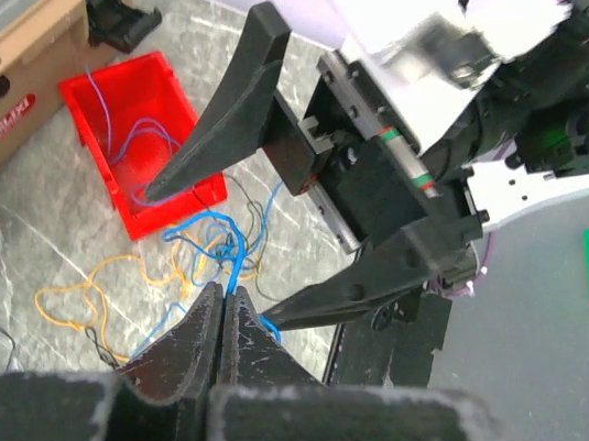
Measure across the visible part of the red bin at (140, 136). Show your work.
Actual size ≈ 18.6 cm
Edges: (110, 65), (180, 219)
Size in pixels = √((180 - 110)² + (219 - 65)²) = 169 px
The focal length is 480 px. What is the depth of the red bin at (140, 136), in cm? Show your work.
Depth = focal length × actual size / size in pixels = 480 × 18.6 / 169 = 52.8 cm
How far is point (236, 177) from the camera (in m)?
0.590
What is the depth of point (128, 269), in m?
0.532
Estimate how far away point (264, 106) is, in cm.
24.6
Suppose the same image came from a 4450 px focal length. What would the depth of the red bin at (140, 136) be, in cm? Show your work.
Depth = focal length × actual size / size in pixels = 4450 × 18.6 / 169 = 489.8 cm
